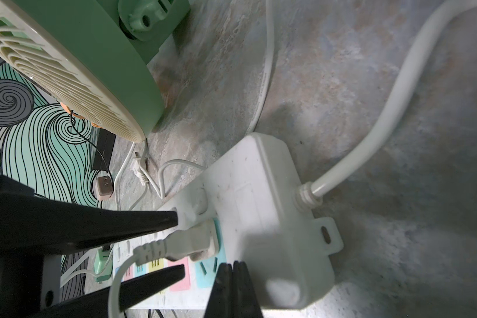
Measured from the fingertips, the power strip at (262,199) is 37mm away.
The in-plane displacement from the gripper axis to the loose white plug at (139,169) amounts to 140mm left and 60mm down.
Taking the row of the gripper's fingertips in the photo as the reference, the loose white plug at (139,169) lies above it.
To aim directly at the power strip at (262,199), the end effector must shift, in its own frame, up.
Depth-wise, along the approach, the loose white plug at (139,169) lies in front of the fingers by 202mm.
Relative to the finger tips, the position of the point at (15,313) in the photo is lower.
